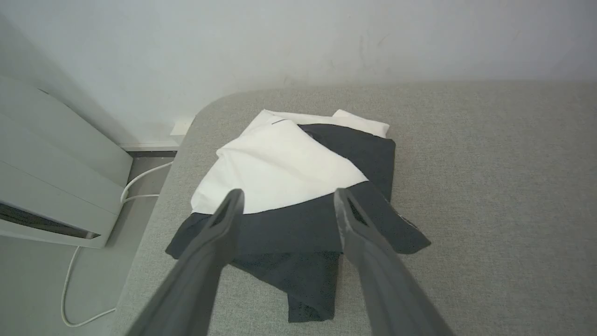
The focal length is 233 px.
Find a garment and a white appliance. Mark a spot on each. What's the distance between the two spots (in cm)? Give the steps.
Garment: at (289, 186), depth ≈ 20.9 cm
White appliance: at (46, 186), depth ≈ 52.6 cm
Difference in the image plane ≈ 58.8 cm
Depth difference = 52.6 - 20.9 = 31.7 cm
Straight-line distance = sqrt(difference in the image plane^2 + depth difference^2) = sqrt(58.8^2 + 31.7^2) = 66.8 cm
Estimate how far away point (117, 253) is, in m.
0.695
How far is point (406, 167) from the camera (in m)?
0.265
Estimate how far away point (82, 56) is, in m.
0.561
